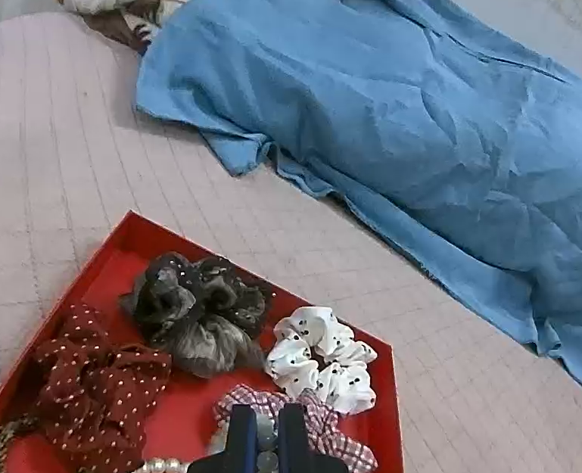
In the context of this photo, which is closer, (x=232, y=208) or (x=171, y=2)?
(x=232, y=208)

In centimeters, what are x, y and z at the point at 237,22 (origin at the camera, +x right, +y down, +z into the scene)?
(-7.3, -31.0, 61.8)

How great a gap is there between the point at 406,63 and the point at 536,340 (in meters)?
0.462

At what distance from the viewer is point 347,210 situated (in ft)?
2.080

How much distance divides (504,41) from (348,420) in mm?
806

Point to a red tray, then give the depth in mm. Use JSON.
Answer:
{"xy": [110, 275], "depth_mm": 315}

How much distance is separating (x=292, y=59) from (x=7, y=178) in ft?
1.316

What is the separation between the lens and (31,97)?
456 millimetres

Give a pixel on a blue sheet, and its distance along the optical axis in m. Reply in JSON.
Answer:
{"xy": [424, 123], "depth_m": 0.613}

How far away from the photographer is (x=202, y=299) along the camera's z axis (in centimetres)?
28.4

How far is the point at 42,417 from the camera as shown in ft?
0.605

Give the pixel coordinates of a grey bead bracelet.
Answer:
(266, 468)

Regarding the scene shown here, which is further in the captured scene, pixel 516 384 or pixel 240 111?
pixel 240 111

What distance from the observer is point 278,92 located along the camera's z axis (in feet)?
1.949

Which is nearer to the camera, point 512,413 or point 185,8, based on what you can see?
point 512,413

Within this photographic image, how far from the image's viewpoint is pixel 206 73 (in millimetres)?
588

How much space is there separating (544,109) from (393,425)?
612mm

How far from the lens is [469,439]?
0.387 meters

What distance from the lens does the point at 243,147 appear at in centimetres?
55.8

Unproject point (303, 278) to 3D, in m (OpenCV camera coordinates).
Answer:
(0.012, 0.040, 0.453)
